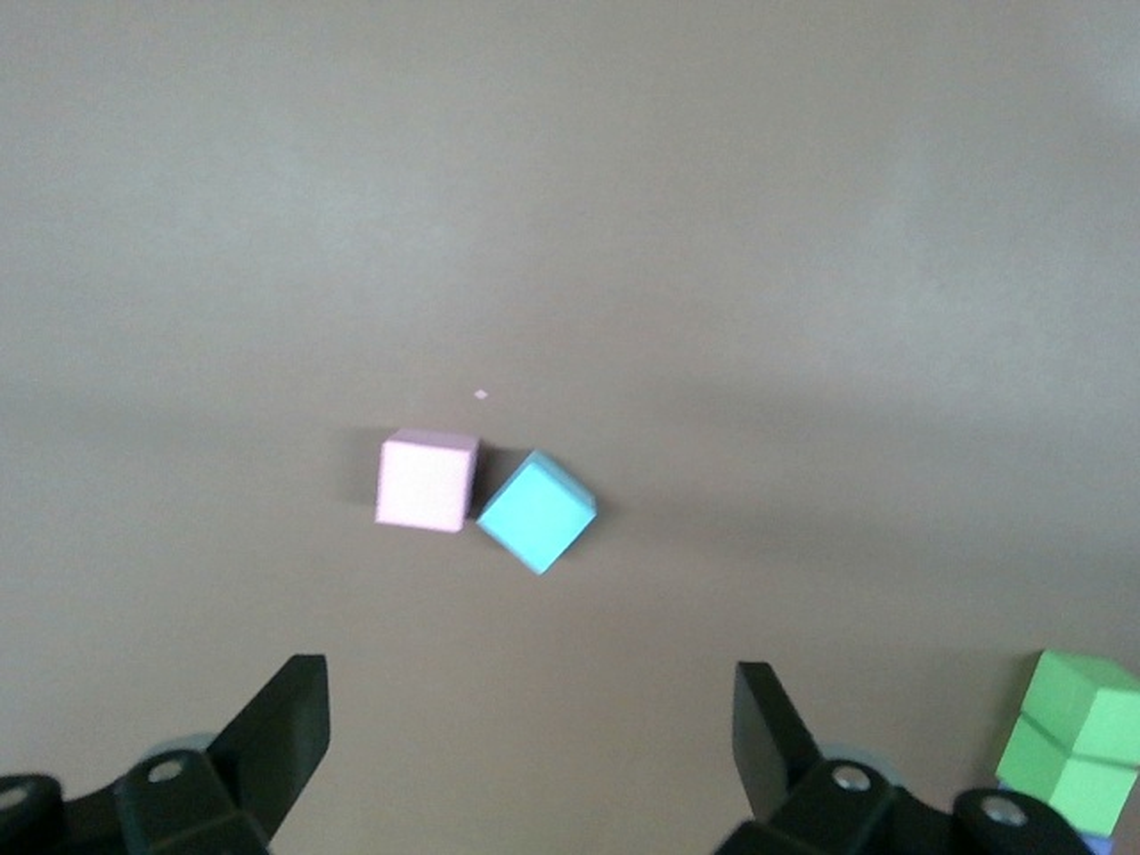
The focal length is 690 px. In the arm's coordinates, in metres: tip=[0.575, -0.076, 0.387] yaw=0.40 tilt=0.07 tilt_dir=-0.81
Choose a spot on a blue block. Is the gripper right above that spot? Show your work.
Blue block: at (540, 512)
Where the gripper would land: (550, 439)
Error right in the image ≈ -0.008 m
Error up in the image ≈ -0.044 m
Image right, in the arm's axes = (cos(yaw), sin(yaw)) = (cos(0.40), sin(0.40)) = (0.921, 0.389)
Image up, in the arm's axes = (-sin(yaw), cos(yaw)) = (-0.389, 0.921)
Move = error right × image right + error up × image up = -0.008 × (0.921, 0.389) + (-0.044) × (-0.389, 0.921) = (0.010, -0.044) m
New position = tip + move = (0.575, -0.076) + (0.010, -0.044) = (0.585, -0.120) m
Distance to move = √(0.010² + (-0.044)²) = 0.045 m
Lined up (within 0.02 m)? 0.045 ≥ 0.02, so no
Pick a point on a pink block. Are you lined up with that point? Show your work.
Pink block: at (424, 464)
Where the gripper would land: (550, 439)
Error right in the image ≈ -0.088 m
Error up in the image ≈ -0.006 m
Image right, in the arm's axes = (cos(yaw), sin(yaw)) = (cos(0.40), sin(0.40)) = (0.921, 0.389)
Image up, in the arm's axes = (-sin(yaw), cos(yaw)) = (-0.389, 0.921)
Move = error right × image right + error up × image up = -0.088 × (0.921, 0.389) + (-0.006) × (-0.389, 0.921) = (-0.079, -0.040) m
New position = tip + move = (0.575, -0.076) + (-0.079, -0.040) = (0.496, -0.116) m
Distance to move = √((-0.079)² + (-0.040)²) = 0.089 m
Lined up (within 0.02 m)? 0.089 ≥ 0.02, so no
